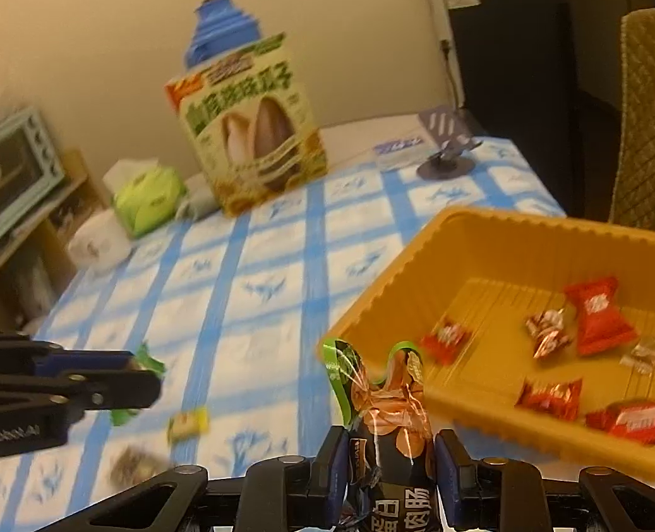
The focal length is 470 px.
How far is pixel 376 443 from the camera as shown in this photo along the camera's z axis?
12.4 cm

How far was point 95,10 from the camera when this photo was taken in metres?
1.19

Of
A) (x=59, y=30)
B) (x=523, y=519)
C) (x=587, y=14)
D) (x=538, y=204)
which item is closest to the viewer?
(x=523, y=519)

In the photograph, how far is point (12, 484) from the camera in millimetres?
399

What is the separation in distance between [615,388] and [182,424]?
352 mm

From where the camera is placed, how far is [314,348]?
427mm

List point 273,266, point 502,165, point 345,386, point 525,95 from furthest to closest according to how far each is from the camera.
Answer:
point 525,95 > point 502,165 > point 273,266 > point 345,386

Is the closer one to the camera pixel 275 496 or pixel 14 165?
pixel 275 496

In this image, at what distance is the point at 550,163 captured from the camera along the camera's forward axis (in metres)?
1.06

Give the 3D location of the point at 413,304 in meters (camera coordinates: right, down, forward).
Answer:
(0.070, 0.031, 0.383)

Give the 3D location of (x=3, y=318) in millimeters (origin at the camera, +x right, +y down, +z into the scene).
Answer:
(-1130, 134, 1349)

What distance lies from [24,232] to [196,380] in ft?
3.44

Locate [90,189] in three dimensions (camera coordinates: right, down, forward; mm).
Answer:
(-831, -286, 1498)

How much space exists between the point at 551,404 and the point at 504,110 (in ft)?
3.00

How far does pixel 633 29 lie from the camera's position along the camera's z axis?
0.68 metres

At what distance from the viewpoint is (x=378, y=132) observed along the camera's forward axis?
0.90m

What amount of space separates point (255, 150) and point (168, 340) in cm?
33.3

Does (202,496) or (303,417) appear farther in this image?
(303,417)

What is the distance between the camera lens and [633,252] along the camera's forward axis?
1.053ft

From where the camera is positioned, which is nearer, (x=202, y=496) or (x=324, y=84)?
(x=202, y=496)

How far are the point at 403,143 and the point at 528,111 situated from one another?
493mm

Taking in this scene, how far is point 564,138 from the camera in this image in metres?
1.02

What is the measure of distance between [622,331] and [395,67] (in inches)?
45.70
